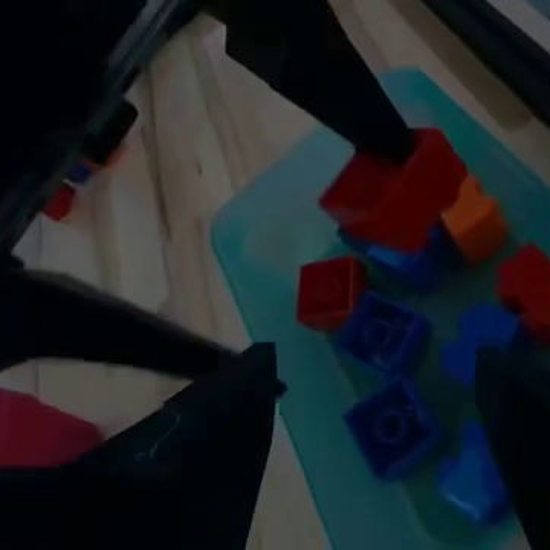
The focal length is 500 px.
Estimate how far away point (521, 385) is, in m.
0.085
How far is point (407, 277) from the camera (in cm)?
22.8
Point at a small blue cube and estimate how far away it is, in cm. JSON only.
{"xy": [469, 480], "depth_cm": 17.3}
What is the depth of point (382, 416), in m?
0.209
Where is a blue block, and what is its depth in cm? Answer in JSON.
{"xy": [391, 422], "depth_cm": 20.9}
